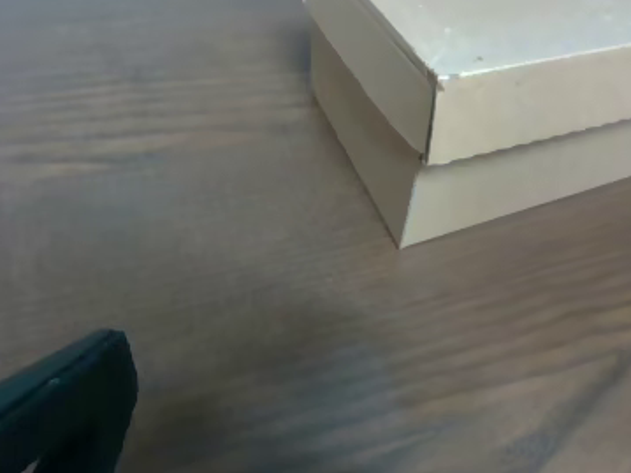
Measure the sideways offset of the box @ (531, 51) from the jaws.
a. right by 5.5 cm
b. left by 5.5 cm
a.
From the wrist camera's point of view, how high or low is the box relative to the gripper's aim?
Up by 1.2 cm.
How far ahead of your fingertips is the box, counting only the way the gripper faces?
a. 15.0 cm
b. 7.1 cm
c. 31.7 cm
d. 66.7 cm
a.
